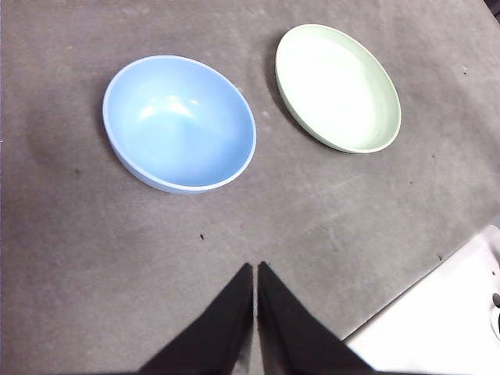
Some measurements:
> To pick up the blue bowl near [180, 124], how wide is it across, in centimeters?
Somewhere near 13.6 centimeters.
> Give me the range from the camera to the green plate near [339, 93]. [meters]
Maybe 0.502 meters.
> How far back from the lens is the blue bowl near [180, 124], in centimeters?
About 36.1 centimeters from the camera.
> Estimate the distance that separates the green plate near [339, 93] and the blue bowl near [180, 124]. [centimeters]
That's roughly 25.0 centimeters.
